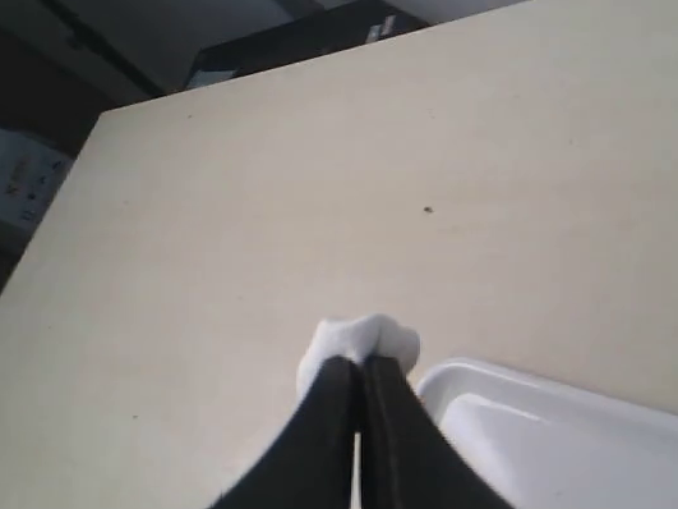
3D distance between point (596, 128) and the tray located at (570, 448) - 19.2 cm.
estimated depth of the tray located at (570, 448) - 30.7 cm.
depth at point (439, 78) - 49.5 cm.
camera range to point (87, 238) - 77.8 cm.
